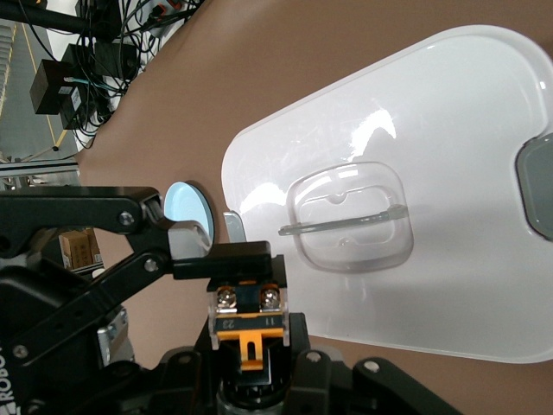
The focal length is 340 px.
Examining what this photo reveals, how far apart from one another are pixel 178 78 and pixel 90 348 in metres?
0.685

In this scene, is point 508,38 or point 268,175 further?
point 268,175

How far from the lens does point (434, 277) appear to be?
258mm

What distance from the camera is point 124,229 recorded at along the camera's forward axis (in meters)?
0.131

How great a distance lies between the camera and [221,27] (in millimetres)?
594

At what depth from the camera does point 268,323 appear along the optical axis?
0.368 feet

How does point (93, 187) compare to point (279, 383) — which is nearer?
point (279, 383)

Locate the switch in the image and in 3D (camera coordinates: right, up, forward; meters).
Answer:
(249, 318), at (-0.010, -0.037, 0.113)

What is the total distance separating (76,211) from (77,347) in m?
0.055

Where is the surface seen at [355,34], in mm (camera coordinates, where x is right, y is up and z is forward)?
(99, 225, 428)

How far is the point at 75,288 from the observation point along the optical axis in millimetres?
142

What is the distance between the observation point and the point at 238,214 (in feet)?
1.281

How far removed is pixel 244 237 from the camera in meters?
0.392

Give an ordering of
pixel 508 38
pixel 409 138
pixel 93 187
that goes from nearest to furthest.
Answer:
pixel 93 187, pixel 508 38, pixel 409 138

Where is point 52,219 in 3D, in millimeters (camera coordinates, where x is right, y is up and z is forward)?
(-89, -4, 130)

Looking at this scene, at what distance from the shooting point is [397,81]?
0.814 feet

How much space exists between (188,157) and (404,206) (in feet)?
1.887

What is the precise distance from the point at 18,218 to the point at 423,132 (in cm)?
24.3
